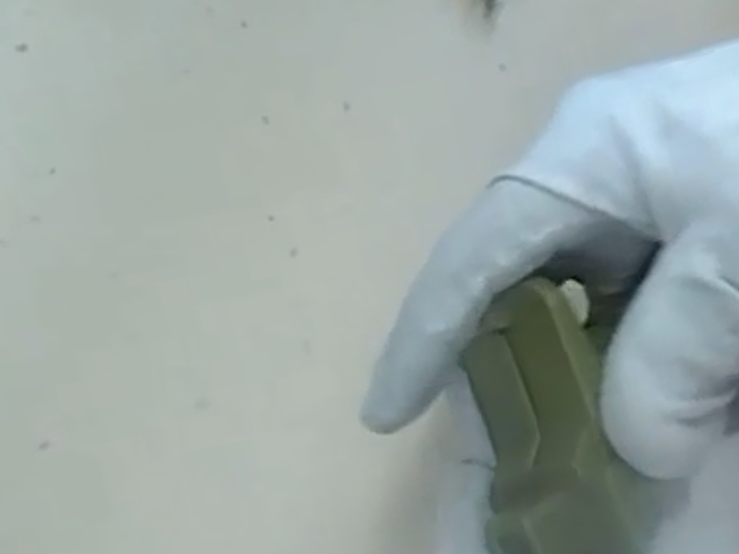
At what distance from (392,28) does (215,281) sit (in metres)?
0.112

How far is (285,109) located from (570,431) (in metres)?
0.187

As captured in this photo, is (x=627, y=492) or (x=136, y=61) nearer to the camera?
(x=627, y=492)

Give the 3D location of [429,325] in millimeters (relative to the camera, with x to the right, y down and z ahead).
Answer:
(13, 11, 244)

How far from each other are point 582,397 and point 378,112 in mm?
174

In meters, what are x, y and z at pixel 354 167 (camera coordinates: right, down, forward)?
(-0.005, -0.036, 0.375)

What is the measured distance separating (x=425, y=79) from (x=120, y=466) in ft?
0.542

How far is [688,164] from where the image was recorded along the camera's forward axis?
0.225 metres

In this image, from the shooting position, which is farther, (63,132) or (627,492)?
(63,132)

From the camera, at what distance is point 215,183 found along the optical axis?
377 millimetres

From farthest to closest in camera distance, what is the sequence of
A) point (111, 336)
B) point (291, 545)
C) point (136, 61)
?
point (136, 61) > point (111, 336) > point (291, 545)

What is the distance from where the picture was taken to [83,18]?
1.339ft

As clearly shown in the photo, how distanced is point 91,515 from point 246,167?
125 millimetres

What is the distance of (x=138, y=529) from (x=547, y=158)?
16.9 cm

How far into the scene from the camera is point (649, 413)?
22.5cm

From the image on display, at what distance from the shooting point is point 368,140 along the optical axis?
380 millimetres

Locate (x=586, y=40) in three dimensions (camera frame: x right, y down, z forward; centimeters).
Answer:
(7.6, -8.2, 39.3)

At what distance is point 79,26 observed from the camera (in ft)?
1.335

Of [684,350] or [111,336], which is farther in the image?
[111,336]

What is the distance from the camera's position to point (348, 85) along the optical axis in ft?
1.275

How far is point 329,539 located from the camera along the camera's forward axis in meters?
0.319

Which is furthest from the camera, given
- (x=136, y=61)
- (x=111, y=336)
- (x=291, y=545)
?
(x=136, y=61)

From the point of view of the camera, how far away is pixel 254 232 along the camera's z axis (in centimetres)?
36.8
